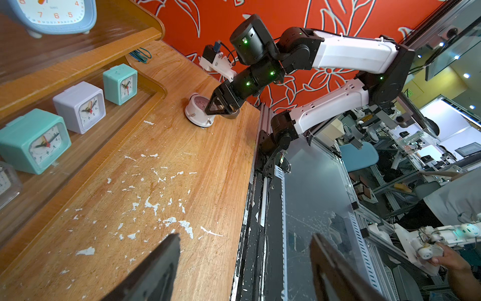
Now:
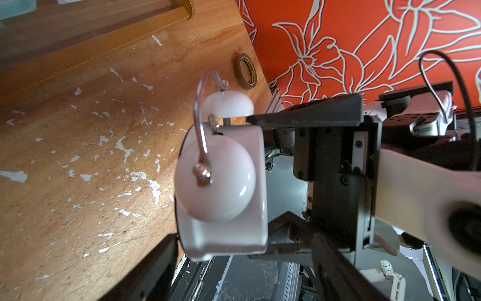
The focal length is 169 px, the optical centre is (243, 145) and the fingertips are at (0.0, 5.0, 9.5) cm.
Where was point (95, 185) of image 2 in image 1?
[140, 239]
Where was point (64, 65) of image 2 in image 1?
[95, 167]
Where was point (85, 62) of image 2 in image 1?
[107, 158]
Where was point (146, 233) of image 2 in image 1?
[193, 265]
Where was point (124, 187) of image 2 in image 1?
[161, 234]
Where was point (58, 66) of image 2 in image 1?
[92, 168]
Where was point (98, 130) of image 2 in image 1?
[130, 199]
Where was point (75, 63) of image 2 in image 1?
[101, 162]
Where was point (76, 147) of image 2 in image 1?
[119, 217]
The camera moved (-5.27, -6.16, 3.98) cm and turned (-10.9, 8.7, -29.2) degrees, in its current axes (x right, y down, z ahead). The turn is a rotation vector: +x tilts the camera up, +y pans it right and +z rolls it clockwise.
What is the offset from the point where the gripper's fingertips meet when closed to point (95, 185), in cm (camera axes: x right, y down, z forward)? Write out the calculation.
Same point in image 1: (140, 239)
Lens distortion: small, but non-square pixels can throw off triangulation
Depth by eye ≈ 20.8 cm
Right of the camera ≈ -18.3 cm
Down from the camera ≈ 4.6 cm
From the fingertips = (right, down, depth) − fingertips = (-18.3, 4.6, 20.8) − (0.0, 5.0, 9.5) = (-18.3, -0.4, 11.3) cm
Would closing now pinch that exact spot? no
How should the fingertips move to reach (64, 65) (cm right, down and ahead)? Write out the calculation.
Same point in image 1: (95, 167)
Lens distortion: small, but non-square pixels can throw off triangulation
Depth by eye ≈ 18.1 cm
Right of the camera ≈ -19.3 cm
Down from the camera ≈ -8.0 cm
From the fingertips = (right, down, depth) − fingertips = (-19.3, -8.0, 18.1) − (0.0, 5.0, 9.5) = (-19.3, -13.0, 8.6) cm
Would closing now pinch that exact spot? no
